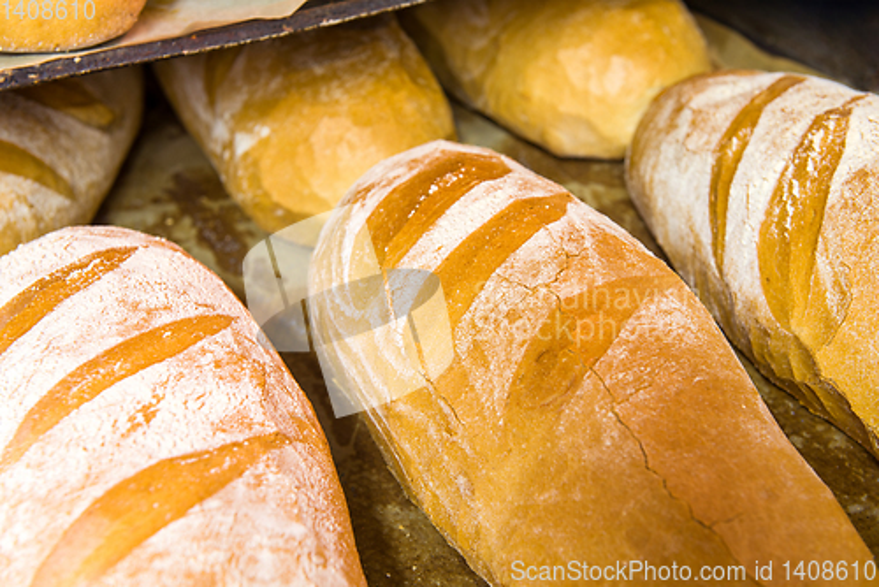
Along the viewing direction, how far away is the loaf of bread at pixel (x=308, y=115) (cm)? 33.6 centimetres
